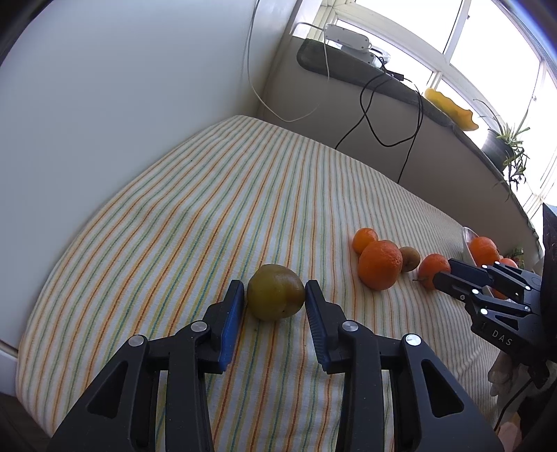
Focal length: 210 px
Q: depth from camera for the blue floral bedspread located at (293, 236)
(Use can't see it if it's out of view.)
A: can't see it
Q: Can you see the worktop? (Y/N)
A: Y
